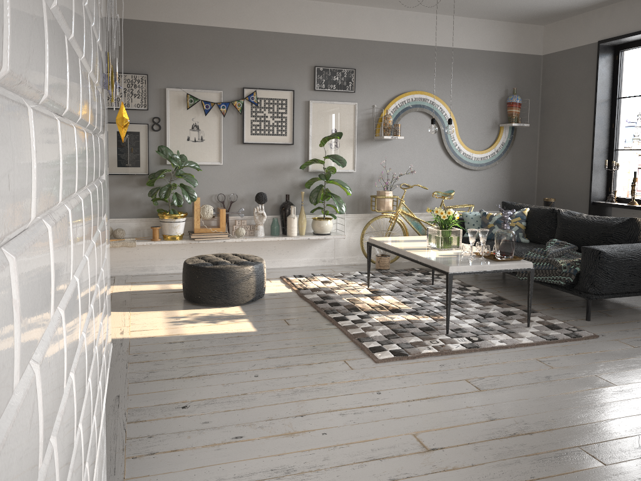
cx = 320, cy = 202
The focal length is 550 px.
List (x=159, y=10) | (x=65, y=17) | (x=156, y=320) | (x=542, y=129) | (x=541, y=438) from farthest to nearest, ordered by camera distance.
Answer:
(x=542, y=129), (x=159, y=10), (x=156, y=320), (x=541, y=438), (x=65, y=17)

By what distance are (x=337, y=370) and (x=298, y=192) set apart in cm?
324

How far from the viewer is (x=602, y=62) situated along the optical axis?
6302mm

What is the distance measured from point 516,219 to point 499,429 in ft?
11.6

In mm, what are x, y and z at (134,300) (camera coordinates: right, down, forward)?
(-1609, 846, 4800)

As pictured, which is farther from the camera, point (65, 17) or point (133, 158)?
point (133, 158)

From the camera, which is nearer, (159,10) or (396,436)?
(396,436)

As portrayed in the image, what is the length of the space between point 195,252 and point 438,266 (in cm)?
297

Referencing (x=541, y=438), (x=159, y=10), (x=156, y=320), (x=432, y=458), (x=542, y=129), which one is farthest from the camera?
(x=542, y=129)

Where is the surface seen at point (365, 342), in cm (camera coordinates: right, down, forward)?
(30, 94, 372)

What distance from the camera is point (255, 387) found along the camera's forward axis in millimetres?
3024

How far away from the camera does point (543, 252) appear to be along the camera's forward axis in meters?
5.01

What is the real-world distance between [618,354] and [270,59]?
4.35 metres

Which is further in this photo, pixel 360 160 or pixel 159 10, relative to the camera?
pixel 360 160

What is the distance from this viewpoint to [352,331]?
156 inches

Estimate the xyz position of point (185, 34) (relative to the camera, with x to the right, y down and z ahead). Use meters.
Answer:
(-1.41, -1.76, 5.79)

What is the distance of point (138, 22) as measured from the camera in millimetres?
5636

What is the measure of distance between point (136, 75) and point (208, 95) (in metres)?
0.74

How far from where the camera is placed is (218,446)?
7.92 ft

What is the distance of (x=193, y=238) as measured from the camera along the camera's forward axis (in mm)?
5684

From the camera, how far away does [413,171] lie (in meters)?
6.50

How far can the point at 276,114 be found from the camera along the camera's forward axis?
6.15m

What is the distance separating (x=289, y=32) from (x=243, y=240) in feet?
7.68
